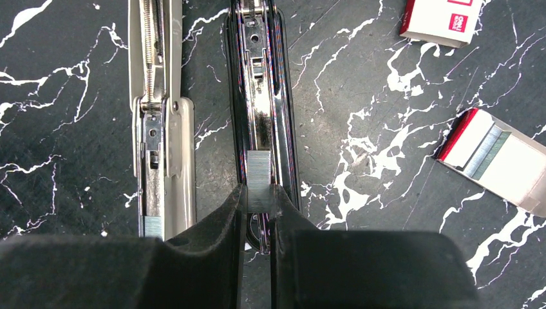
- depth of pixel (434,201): 189 mm
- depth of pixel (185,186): 181 mm
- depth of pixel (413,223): 191 mm
